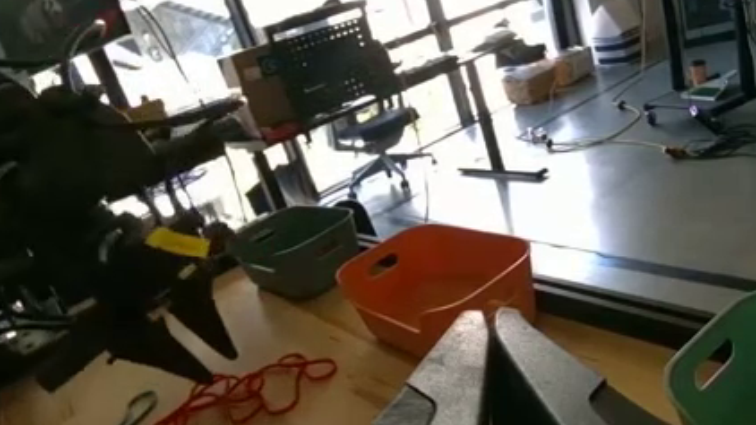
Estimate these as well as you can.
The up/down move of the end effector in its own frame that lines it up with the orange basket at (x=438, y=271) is 155 millimeters down.
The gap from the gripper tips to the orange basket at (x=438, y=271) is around 408 millimeters.
